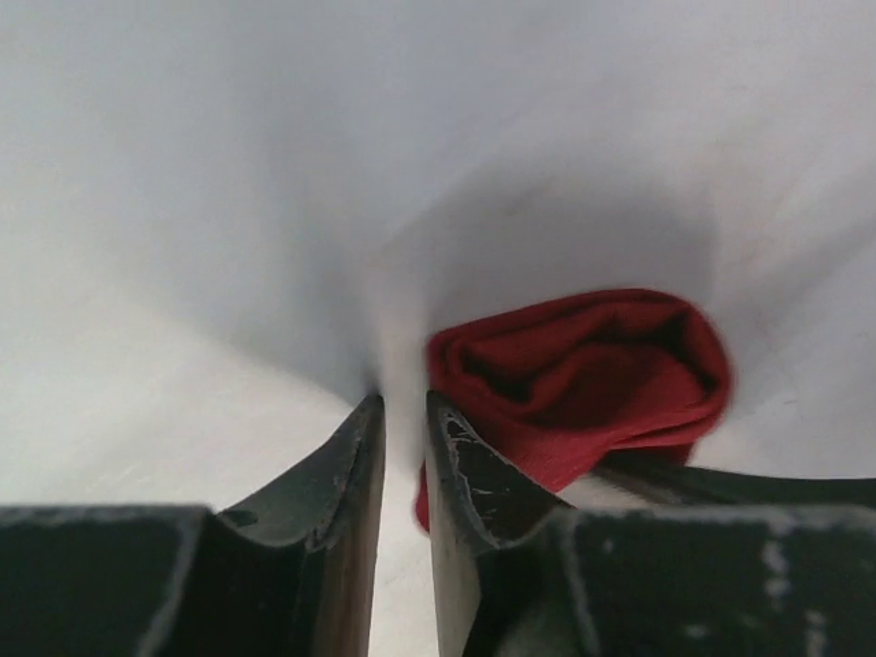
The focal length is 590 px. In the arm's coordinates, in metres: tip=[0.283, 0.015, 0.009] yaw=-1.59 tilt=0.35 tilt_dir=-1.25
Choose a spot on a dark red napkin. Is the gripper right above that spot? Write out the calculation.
Dark red napkin: at (585, 375)
Where the gripper would land: (397, 397)
Offset right in the image ≈ 0.044 m
Offset up in the image ≈ 0.007 m
Image right, in the arm's axes = (cos(yaw), sin(yaw)) = (cos(-1.59), sin(-1.59)) = (-0.019, -1.000)
Image up, in the arm's axes = (-sin(yaw), cos(yaw)) = (1.000, -0.019)
Move = offset right · image right + offset up · image up = 0.044 · (-0.019, -1.000) + 0.007 · (1.000, -0.019) = (0.006, -0.044) m
Goal = tip + move = (0.283, 0.015) + (0.006, -0.044) = (0.289, -0.029) m
Length of the move = √(0.006² + (-0.044)²) = 0.044 m
Lined up (within 0.02 m)? 0.044 ≥ 0.02, so no
